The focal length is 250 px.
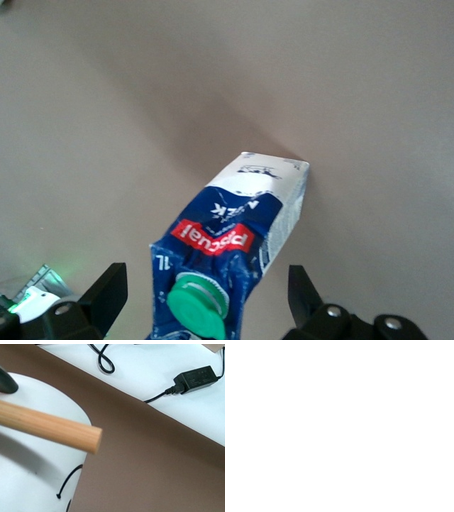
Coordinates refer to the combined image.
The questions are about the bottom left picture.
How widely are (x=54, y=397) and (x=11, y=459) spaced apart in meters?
0.041

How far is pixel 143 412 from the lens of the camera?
0.532 metres

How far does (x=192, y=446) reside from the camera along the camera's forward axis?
556 millimetres

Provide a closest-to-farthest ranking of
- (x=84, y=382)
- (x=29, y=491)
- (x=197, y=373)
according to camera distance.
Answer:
1. (x=29, y=491)
2. (x=84, y=382)
3. (x=197, y=373)

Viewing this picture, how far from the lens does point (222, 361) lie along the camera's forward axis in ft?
2.373

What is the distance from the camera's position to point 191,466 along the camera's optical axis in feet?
1.757

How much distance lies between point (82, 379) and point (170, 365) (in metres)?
0.249

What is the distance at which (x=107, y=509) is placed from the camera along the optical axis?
1.389 ft

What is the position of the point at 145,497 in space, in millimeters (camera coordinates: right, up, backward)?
(60, -131, -464)

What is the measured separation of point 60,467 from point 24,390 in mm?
44

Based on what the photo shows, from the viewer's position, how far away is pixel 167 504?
18.82 inches

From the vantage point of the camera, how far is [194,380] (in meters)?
0.607

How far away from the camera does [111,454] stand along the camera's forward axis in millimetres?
465

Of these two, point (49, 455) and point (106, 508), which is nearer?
point (49, 455)

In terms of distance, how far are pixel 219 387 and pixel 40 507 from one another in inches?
26.13

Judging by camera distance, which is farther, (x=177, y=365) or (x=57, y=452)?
(x=177, y=365)

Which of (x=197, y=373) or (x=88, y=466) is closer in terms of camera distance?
(x=88, y=466)

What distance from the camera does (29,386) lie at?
0.414 feet

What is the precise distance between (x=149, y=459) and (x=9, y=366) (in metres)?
0.324

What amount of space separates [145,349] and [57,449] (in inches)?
21.40

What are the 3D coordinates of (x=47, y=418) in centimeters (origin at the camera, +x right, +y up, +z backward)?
(-2.3, 0.3, -8.4)

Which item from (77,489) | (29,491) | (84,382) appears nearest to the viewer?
(29,491)

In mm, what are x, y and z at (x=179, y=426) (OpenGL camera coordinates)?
(145, 3, -560)
